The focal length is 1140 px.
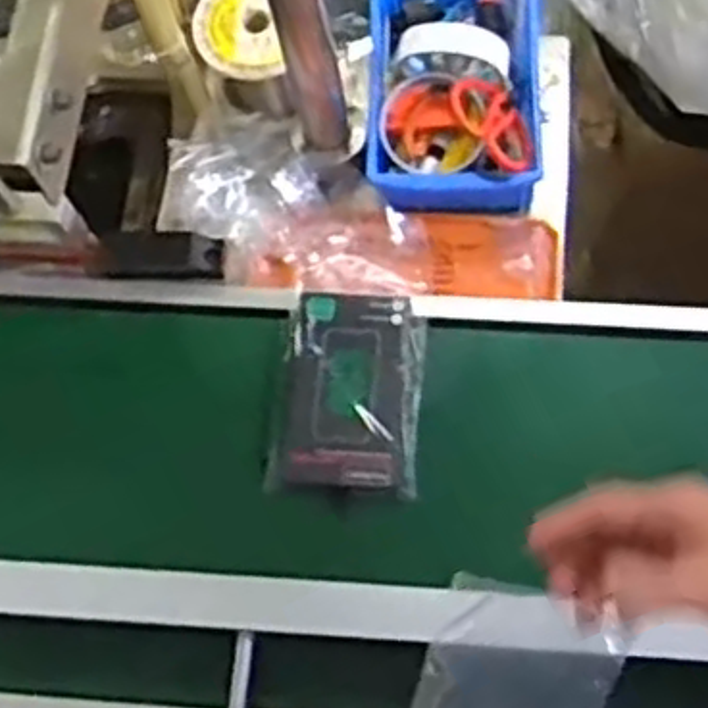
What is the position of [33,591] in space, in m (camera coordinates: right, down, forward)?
(-0.190, 0.141, 0.697)

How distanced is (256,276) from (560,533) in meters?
0.412

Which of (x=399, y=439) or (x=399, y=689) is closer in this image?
(x=399, y=689)

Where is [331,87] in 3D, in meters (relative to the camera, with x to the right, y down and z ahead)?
(-0.016, -0.192, 0.815)

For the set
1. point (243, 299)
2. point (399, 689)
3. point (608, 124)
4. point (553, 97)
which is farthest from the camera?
point (608, 124)

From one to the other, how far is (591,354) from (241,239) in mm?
286

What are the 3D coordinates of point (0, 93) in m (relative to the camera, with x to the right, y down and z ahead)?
(-0.201, -0.149, 0.654)

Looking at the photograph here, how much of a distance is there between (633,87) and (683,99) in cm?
4.9

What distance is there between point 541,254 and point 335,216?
163mm

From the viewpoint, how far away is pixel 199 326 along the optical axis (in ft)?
2.706

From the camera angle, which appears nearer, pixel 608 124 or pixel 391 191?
pixel 391 191

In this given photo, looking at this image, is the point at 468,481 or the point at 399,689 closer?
the point at 399,689

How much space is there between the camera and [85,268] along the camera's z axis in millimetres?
824

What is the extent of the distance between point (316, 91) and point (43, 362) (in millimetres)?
277

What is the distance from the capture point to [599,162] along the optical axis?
116.8cm

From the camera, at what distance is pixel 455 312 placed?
79.3 centimetres

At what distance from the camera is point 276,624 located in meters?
0.681

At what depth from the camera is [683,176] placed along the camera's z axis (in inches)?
44.35

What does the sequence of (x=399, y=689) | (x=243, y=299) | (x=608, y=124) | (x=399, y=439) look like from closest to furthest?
(x=399, y=689) → (x=399, y=439) → (x=243, y=299) → (x=608, y=124)

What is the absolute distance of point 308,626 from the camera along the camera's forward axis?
2.223 ft

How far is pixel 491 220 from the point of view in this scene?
2.905 ft

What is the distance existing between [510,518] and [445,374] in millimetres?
113

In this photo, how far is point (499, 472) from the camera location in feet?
2.596
